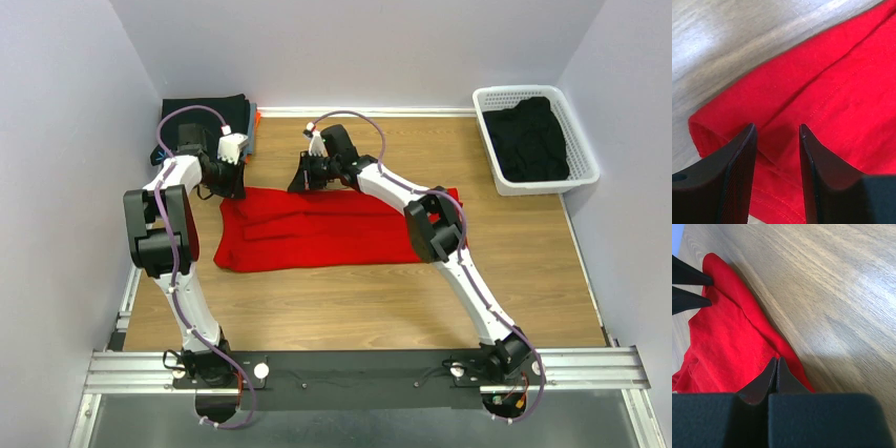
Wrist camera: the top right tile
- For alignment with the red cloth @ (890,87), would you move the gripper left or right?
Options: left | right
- right
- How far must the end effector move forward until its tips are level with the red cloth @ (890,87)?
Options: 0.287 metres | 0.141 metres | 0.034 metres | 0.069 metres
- 0.034 metres
